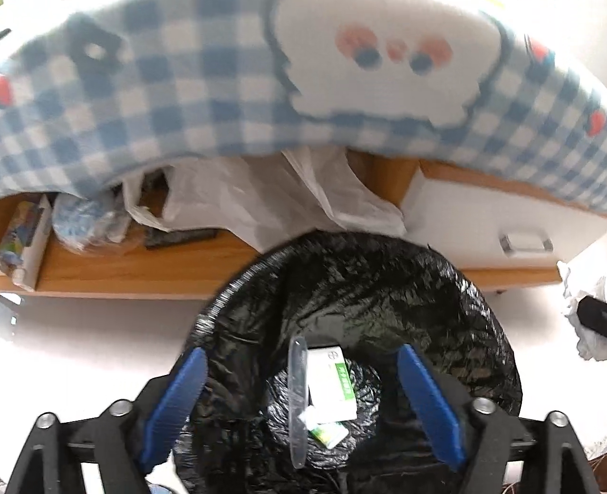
please estimate depth for point (191, 163)
(Unit: cm)

Estimated at 28.6 cm.

Need the closer of point (398, 89) and point (434, 298) to the camera.

That's point (398, 89).

How much distance lies between point (414, 480) and point (434, 298), point to point? (Unit: cm)

The distance is about 18.7 cm.

distance camera point (435, 382)
(Unit: cm)

It's roughly 8.4 cm from the lens.

